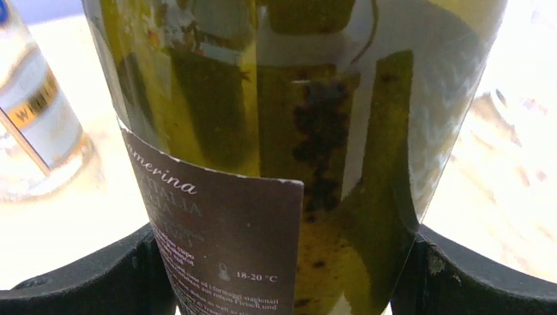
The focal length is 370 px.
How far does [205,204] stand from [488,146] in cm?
33.2

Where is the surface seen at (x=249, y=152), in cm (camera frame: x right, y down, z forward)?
(-0.5, -0.1, 6.0)

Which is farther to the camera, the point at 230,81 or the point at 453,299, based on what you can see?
the point at 453,299

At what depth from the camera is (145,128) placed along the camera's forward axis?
0.07 metres

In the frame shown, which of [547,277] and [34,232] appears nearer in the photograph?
[547,277]

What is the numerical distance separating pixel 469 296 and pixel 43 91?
0.29 m

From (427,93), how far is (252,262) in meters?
0.04

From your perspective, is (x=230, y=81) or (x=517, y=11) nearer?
(x=230, y=81)

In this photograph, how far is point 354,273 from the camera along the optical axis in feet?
0.27

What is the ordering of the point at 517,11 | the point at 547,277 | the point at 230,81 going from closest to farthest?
the point at 230,81
the point at 547,277
the point at 517,11

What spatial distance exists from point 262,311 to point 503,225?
0.864 feet

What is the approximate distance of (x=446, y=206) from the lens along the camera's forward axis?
0.29m

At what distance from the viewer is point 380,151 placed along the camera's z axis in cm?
6.4

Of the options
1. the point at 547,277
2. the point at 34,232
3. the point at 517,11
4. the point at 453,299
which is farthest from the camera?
the point at 517,11

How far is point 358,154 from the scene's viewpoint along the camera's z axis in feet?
0.20

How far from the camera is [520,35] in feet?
1.05

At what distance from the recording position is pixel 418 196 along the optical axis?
0.267ft

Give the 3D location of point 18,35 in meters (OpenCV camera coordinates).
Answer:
(-0.161, -0.075, 0.236)

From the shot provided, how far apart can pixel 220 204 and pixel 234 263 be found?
1.6cm

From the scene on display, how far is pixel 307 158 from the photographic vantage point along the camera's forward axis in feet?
0.20

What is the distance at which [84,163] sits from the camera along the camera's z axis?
31.8 cm

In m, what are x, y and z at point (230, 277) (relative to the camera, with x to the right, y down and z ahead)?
(-0.010, 0.025, 0.077)

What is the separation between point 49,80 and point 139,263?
23.0 cm
